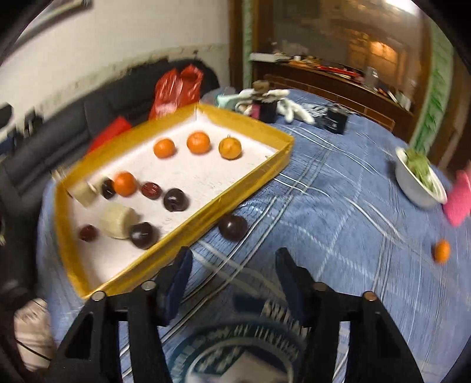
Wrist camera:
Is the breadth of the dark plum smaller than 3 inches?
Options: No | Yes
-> Yes
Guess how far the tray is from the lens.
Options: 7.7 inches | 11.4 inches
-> 7.7 inches
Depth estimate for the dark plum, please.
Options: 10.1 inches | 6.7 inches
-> 6.7 inches
